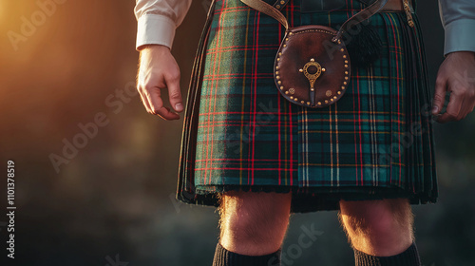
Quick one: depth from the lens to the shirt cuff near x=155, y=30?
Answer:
The shirt cuff near x=155, y=30 appears at a camera distance of 1.43 m.
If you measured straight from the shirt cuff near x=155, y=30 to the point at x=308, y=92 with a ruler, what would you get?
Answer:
The distance separating the shirt cuff near x=155, y=30 and the point at x=308, y=92 is roughly 0.32 m.
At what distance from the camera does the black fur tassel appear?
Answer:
The distance between the camera and the black fur tassel comes out to 1.31 m.
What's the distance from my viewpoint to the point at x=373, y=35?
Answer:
The point at x=373, y=35 has a depth from the camera of 1.33 m.
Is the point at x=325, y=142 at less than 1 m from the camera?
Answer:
No
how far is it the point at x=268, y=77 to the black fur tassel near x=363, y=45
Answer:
The real-world distance between the point at x=268, y=77 and the black fur tassel near x=363, y=45 is approximately 0.17 m.
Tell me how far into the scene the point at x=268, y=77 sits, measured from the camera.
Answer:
The point at x=268, y=77 lies at roughly 1.34 m from the camera.
